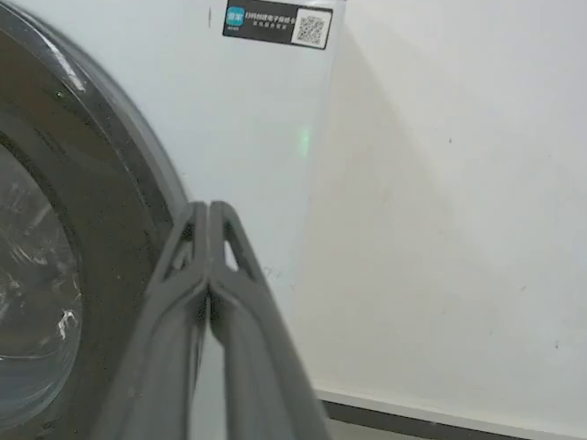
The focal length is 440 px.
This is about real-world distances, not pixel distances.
What's the length of the vector from pixel (525, 193) to pixel (418, 116)? Approx. 22.5cm.
Determine whether pixel (378, 116) is positioned at a distance of less than 36cm from the camera. No.
In this image, is pixel (405, 174) over 170cm away from the camera? No.
